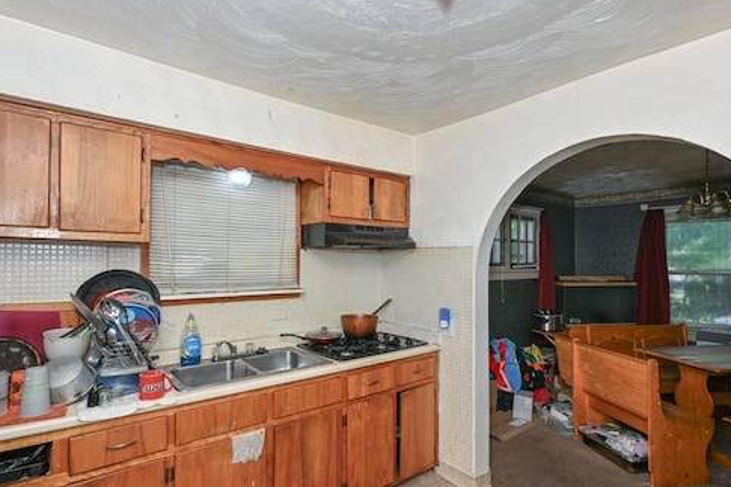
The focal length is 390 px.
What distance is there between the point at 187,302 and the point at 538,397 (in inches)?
136

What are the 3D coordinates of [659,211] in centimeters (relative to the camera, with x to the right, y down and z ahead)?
(365, -38, 490)

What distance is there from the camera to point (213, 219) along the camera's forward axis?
2490mm

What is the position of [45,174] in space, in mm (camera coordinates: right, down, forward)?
(-1390, -298, 1704)

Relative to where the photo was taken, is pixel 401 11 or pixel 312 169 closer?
pixel 401 11

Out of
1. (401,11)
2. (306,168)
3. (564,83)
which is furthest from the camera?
(306,168)

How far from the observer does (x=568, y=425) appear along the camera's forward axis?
135 inches

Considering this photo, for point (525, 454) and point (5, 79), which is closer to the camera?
point (5, 79)

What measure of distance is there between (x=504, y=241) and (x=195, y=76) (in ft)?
12.1

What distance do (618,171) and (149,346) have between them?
4519 mm

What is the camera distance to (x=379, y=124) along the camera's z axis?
9.29 ft

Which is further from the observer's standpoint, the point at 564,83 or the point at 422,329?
the point at 422,329

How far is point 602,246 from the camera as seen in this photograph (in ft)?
18.0

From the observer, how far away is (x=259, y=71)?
6.75ft

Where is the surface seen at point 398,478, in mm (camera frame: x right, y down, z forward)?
(215, 1528, 2493)

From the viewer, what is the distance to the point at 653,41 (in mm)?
1766

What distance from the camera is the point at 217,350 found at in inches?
93.6

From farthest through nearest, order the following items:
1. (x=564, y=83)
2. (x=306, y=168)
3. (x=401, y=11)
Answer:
(x=306, y=168)
(x=564, y=83)
(x=401, y=11)

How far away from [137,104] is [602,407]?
3945 mm

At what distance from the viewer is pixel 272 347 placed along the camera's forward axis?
2.60 meters

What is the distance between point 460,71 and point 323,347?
1.83 metres

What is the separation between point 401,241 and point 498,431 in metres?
1.95

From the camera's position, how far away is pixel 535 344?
481 centimetres
